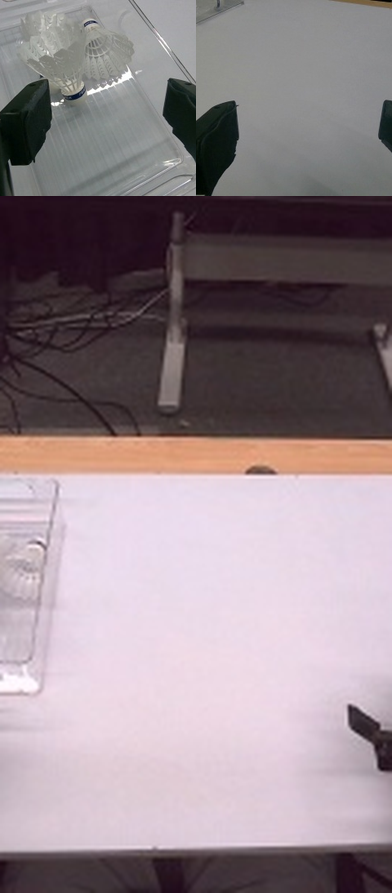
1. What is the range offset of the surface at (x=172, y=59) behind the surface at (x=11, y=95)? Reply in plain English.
Depth difference is 4.6 centimeters.
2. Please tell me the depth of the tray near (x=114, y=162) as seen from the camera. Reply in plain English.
It's 18.6 centimeters away.
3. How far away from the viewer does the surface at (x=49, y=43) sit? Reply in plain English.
18.2 centimeters or so.
